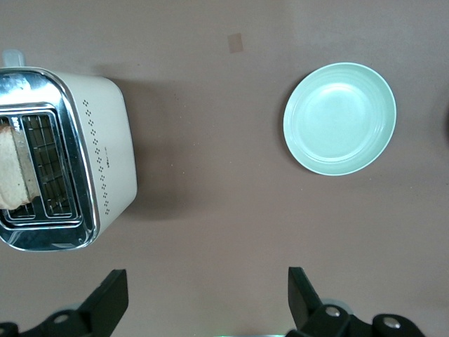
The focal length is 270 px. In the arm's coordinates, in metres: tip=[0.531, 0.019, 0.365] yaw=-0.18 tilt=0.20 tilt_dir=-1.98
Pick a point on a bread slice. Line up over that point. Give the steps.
Bread slice: at (19, 187)
Spot straight below the gripper: (229, 150)
Offset right in the picture ≈ -0.263 m
Offset up in the picture ≈ -0.004 m
Picture right, in the arm's axes = (cos(yaw), sin(yaw)) = (cos(-0.18), sin(-0.18)) = (0.984, -0.179)
Picture up, in the arm's axes = (-sin(yaw), cos(yaw)) = (0.179, 0.984)
Move = offset right · picture right + offset up · picture up = -0.263 · (0.984, -0.179) + (-0.004) · (0.179, 0.984) = (-0.260, 0.043) m
Target = tip + move = (0.531, 0.019) + (-0.260, 0.043) = (0.271, 0.062) m
Length of the move = √((-0.260)² + 0.043²) = 0.264 m
Lined up already (within 0.02 m)? 0.264 ≥ 0.02, so no
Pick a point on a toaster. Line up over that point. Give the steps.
Toaster: at (66, 119)
Spot straight below the gripper: (229, 150)
Offset right in the picture ≈ -0.193 m
Offset up in the picture ≈ 0.080 m
Picture right, in the arm's axes = (cos(yaw), sin(yaw)) = (cos(-0.18), sin(-0.18)) = (0.984, -0.179)
Picture up, in the arm's axes = (-sin(yaw), cos(yaw)) = (0.179, 0.984)
Move = offset right · picture right + offset up · picture up = -0.193 · (0.984, -0.179) + 0.080 · (0.179, 0.984) = (-0.176, 0.113) m
Target = tip + move = (0.531, 0.019) + (-0.176, 0.113) = (0.355, 0.132) m
Length of the move = √((-0.176)² + 0.113²) = 0.209 m
Lined up already (within 0.02 m)? 0.209 ≥ 0.02, so no
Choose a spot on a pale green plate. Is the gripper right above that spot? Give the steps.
Pale green plate: at (340, 115)
Spot straight below the gripper: (229, 150)
Offset right in the picture ≈ 0.204 m
Offset up in the picture ≈ 0.063 m
Picture right, in the arm's axes = (cos(yaw), sin(yaw)) = (cos(-0.18), sin(-0.18)) = (0.984, -0.179)
Picture up, in the arm's axes = (-sin(yaw), cos(yaw)) = (0.179, 0.984)
Move = offset right · picture right + offset up · picture up = 0.204 · (0.984, -0.179) + 0.063 · (0.179, 0.984) = (0.212, 0.025) m
Target = tip + move = (0.531, 0.019) + (0.212, 0.025) = (0.743, 0.044) m
Length of the move = √(0.212² + 0.025²) = 0.213 m
Lined up (within 0.02 m)? 0.213 ≥ 0.02, so no
